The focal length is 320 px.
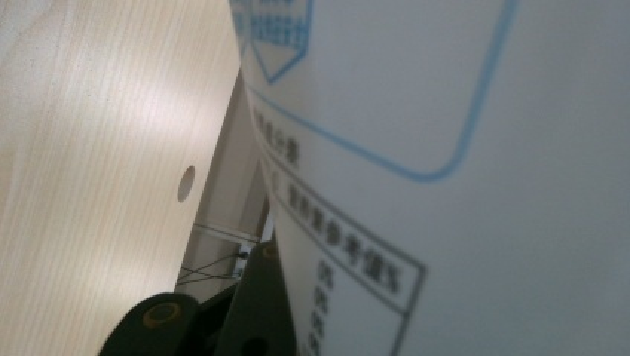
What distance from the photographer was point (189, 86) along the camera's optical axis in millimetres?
322

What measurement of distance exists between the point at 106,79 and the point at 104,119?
2.5 centimetres

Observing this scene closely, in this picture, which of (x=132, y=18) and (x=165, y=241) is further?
(x=165, y=241)

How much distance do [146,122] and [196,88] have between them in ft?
0.327

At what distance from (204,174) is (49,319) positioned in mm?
262

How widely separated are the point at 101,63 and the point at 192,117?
0.528ft

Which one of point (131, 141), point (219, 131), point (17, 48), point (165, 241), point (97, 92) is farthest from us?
point (219, 131)

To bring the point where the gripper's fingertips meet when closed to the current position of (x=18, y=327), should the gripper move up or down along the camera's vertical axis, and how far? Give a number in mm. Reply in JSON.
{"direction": "down", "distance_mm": 75}

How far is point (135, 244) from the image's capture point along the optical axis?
0.291m

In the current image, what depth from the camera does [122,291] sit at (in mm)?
288

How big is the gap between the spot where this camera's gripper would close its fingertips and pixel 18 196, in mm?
157

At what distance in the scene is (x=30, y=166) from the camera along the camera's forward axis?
6.16 inches

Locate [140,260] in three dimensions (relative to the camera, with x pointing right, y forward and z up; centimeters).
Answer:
(-16.8, 30.9, -8.0)

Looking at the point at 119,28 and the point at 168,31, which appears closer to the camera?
the point at 119,28

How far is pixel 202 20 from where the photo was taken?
0.311 meters

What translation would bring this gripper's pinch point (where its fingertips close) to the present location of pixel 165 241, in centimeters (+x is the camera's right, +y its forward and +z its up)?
(-17.6, 24.9, -6.5)

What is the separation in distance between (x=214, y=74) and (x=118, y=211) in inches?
8.10

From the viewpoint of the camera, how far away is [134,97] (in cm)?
22.9

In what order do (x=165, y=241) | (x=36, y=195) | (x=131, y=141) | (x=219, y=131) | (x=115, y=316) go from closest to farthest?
(x=36, y=195)
(x=131, y=141)
(x=115, y=316)
(x=165, y=241)
(x=219, y=131)

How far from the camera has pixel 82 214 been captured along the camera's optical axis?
8.08 inches

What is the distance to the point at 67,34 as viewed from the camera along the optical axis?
0.158 metres

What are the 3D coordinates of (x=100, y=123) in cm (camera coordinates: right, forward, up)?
(-13.4, 20.0, 3.4)

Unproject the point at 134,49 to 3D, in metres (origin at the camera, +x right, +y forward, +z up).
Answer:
(-0.121, 0.215, 0.086)

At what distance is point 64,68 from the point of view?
0.162 metres

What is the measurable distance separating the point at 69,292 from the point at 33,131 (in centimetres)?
11.8

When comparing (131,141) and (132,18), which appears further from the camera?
(131,141)
